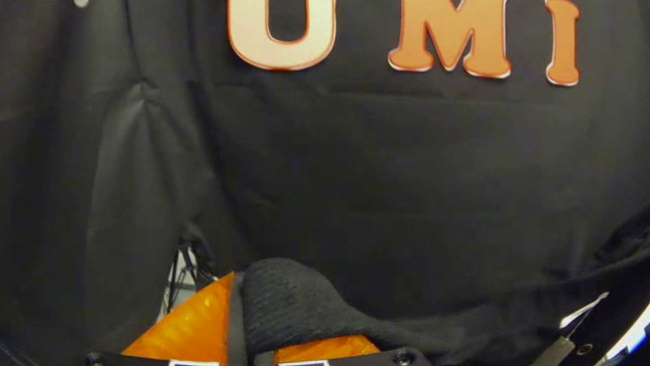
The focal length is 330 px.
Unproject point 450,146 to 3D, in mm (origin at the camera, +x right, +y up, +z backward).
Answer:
(325, 90, -775)

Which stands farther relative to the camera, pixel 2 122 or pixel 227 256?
pixel 227 256

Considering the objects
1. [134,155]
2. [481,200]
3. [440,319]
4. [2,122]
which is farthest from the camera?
[440,319]

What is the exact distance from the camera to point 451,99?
72.3 centimetres

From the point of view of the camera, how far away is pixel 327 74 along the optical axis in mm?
700

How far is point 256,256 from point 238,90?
22.69 inches

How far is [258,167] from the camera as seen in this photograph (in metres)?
0.808

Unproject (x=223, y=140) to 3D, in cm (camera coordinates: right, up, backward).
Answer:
(-26.0, 12.0, -78.6)

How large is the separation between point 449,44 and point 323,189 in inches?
20.25

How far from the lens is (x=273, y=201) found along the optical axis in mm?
851

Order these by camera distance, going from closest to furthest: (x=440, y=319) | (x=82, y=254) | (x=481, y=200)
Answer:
(x=82, y=254)
(x=481, y=200)
(x=440, y=319)

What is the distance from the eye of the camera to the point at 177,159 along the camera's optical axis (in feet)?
2.546

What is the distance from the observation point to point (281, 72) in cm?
70.0

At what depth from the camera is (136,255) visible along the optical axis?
701mm

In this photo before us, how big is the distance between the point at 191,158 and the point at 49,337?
0.647 m

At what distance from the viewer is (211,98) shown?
0.736 m

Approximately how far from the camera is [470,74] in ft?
2.306

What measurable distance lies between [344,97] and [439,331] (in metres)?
1.116

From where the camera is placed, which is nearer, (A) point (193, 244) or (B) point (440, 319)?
(A) point (193, 244)

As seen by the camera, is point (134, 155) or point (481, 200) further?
point (481, 200)

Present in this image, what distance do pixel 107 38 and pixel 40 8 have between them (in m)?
0.211

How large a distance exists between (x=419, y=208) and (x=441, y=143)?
0.204 m

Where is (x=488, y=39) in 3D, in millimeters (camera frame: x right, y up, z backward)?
(439, 373, -666)
